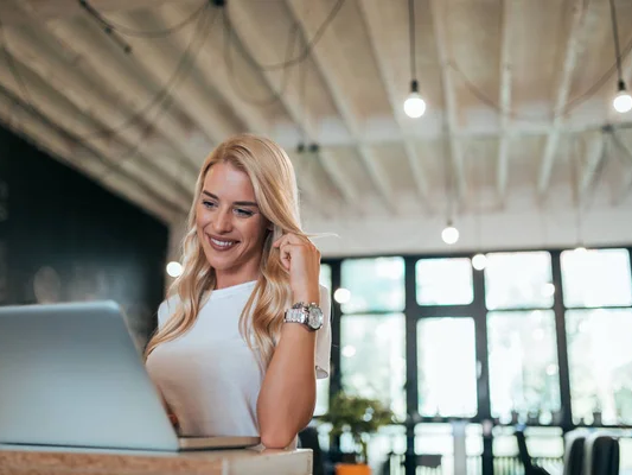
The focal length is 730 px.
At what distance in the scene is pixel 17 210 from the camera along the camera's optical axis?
641 centimetres

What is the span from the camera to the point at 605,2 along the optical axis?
5080mm

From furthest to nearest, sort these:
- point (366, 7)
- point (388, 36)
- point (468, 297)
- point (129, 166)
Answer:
point (468, 297)
point (129, 166)
point (388, 36)
point (366, 7)

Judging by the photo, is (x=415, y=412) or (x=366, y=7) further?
(x=415, y=412)

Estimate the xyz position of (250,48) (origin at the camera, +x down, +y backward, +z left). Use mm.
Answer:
(-1375, -5294, 474)

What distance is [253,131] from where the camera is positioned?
6951 mm

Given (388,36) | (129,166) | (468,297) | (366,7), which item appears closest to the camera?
(366,7)

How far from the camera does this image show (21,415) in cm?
71

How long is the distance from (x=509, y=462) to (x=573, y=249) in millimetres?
2742

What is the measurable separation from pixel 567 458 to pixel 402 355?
6799 mm

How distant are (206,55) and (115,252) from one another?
131 inches

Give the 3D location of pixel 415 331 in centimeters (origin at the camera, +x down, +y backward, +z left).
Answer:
(122, -942, -129)

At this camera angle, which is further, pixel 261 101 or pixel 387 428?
pixel 387 428

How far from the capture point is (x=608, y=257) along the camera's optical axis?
909 cm

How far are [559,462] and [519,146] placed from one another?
3.76 m

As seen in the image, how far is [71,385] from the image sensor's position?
0.66m

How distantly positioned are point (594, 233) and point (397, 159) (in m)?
2.71

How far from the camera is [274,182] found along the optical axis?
101 centimetres

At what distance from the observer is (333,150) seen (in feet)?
26.0

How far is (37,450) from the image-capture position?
63cm

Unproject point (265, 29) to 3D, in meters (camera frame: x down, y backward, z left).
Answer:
(-1.58, -5.54, 0.39)

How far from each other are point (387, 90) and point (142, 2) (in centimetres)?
220

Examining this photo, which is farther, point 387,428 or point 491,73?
point 387,428
